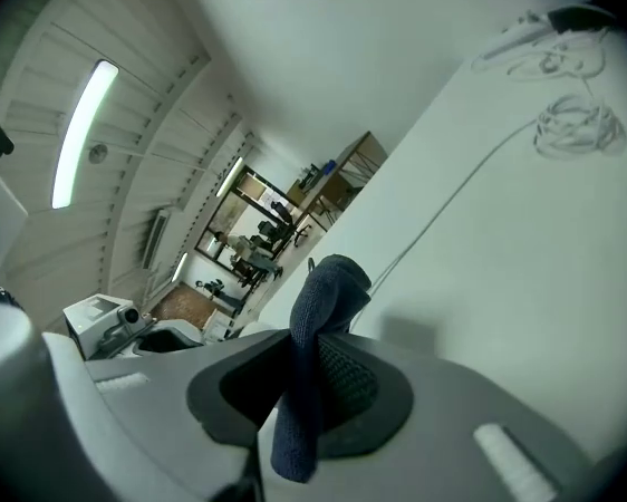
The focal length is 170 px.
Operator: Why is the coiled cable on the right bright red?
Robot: It's white, not red.
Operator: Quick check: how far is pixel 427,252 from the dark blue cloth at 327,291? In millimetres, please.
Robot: Approx. 117 mm
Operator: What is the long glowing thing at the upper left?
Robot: A ceiling light.
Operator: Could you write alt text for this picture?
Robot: A tilted wide-angle view of a gripper holding dark fabric above a white surface in a large workspace.
